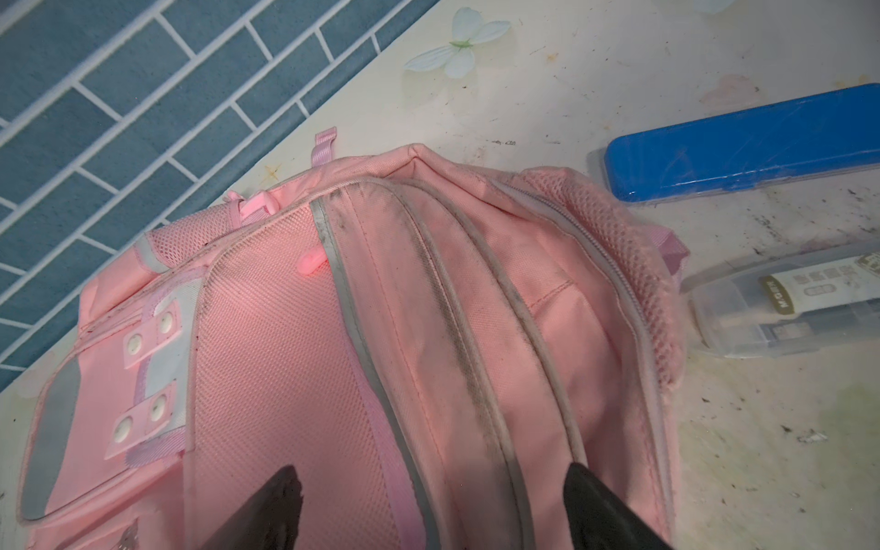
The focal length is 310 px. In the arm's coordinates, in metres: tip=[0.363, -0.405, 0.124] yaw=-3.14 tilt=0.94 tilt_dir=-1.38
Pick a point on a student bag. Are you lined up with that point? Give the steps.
Student bag: pixel (266, 343)
Going straight down, the gripper lands at: (440, 475)
Gap right in the image ≈ -0.101 m
Gap up in the image ≈ 0.060 m
Image right, in the arm's axes = (cos(yaw), sin(yaw)) = (cos(-3.14), sin(-3.14)) = (-1.000, -0.002)
Image up, in the arm's axes = (-sin(yaw), cos(yaw)) = (0.002, -1.000)
Move = gap right · image right + gap up · image up = -0.101 · (-1.000, -0.002) + 0.060 · (0.002, -1.000) = (0.101, -0.060) m
Target = tip + move = (0.363, -0.405) + (0.101, -0.060) = (0.464, -0.465) m
Distance to move = √(0.101² + (-0.060)²) = 0.117 m
Lined up (within 0.02 m)? 0.117 ≥ 0.02, so no
